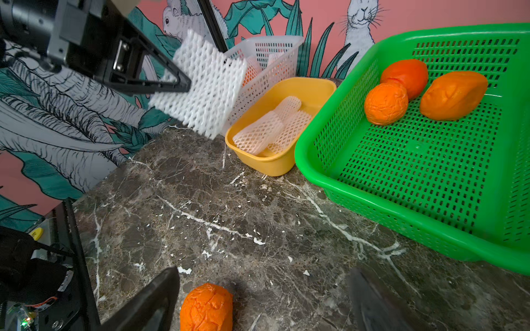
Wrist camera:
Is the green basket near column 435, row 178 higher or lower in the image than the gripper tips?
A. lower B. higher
B. higher
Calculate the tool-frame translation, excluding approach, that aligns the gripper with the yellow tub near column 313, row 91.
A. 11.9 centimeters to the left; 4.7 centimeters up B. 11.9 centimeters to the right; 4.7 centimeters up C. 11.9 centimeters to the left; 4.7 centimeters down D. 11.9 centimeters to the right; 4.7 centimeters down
B. 11.9 centimeters to the right; 4.7 centimeters up
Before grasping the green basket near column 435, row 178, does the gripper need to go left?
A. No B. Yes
A. No
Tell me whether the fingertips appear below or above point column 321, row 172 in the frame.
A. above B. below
B. below
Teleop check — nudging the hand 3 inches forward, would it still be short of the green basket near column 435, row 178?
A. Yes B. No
A. Yes
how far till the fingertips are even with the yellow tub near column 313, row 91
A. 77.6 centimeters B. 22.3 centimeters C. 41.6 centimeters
C. 41.6 centimeters
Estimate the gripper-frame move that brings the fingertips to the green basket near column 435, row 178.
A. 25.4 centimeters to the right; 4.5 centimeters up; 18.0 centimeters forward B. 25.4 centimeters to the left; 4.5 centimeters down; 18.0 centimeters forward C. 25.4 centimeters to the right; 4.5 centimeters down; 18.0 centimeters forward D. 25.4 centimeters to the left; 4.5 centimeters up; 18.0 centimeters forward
C. 25.4 centimeters to the right; 4.5 centimeters down; 18.0 centimeters forward
